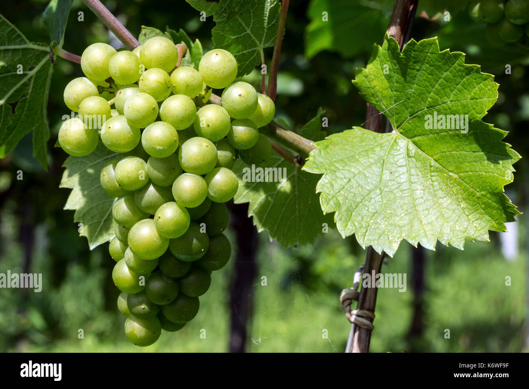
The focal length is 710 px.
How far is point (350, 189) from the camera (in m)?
0.358
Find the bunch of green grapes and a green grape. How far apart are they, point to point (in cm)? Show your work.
Bunch of green grapes: pixel (164, 170), depth: about 34.3 cm
Green grape: pixel (147, 239), depth: about 34.0 cm
Offset in the image plane: about 3.4 cm
Depth offset = 34.3 - 34.0 = 0.3 cm
Straight-line distance = sqrt(offset in the image plane^2 + depth offset^2) = sqrt(3.4^2 + 0.3^2) = 3.4 cm
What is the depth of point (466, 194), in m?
0.358
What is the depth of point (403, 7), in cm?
40.5
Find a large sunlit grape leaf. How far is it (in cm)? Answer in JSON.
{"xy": [419, 154], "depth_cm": 37.3}
